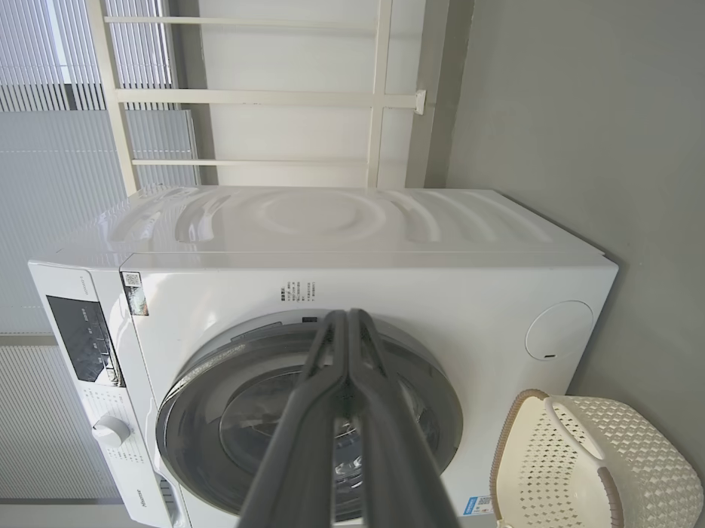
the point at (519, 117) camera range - 72.0cm
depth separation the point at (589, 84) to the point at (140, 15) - 32.7cm
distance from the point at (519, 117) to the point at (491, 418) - 55.5cm
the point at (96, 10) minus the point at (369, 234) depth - 25.1cm
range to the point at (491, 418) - 60.8cm
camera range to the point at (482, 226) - 57.8cm
